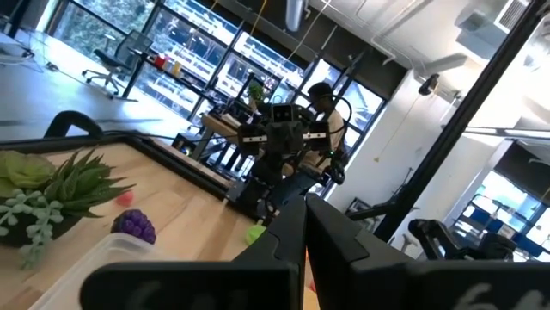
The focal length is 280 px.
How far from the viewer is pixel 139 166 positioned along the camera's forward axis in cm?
65.3

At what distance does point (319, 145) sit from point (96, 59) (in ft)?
16.145

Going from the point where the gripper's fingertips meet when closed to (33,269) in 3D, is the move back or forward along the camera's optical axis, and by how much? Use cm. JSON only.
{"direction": "forward", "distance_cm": 17.8}

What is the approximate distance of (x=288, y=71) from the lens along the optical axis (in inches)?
177.73

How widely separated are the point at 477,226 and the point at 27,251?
16.854 feet

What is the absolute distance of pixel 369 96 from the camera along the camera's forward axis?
4.715m

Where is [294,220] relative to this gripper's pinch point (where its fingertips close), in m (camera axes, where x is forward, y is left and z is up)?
(-0.028, 0.005, 0.001)

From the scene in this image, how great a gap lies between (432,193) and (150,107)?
4.543 m

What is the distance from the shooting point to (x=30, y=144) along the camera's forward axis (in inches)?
18.13

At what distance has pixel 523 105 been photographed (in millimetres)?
3583

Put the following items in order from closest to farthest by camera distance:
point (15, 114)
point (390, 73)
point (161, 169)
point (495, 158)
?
point (161, 169)
point (15, 114)
point (495, 158)
point (390, 73)

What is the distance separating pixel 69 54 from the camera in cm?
421.1

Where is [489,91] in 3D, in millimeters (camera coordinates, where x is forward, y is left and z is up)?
(718, -551, 172)

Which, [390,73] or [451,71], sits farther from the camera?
[390,73]

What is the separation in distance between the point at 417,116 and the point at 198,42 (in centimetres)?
381.2

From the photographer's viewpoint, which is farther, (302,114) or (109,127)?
(109,127)

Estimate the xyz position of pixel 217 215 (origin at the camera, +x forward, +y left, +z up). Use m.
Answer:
(0.653, 0.141, -0.135)

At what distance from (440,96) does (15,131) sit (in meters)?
5.357

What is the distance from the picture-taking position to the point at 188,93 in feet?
14.348

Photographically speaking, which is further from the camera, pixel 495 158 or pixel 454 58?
pixel 495 158

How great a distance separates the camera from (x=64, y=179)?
0.301m

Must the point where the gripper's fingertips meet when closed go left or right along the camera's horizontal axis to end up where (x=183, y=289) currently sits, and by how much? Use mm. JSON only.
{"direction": "left", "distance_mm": 22}

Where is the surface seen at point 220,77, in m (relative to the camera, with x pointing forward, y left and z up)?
(4.433, 0.914, 1.271)

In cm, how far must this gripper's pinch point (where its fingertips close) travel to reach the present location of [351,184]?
488.5

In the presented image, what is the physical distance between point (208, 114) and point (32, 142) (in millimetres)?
1762

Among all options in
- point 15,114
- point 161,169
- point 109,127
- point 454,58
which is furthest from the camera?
point 454,58

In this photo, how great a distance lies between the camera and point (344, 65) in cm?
462.2
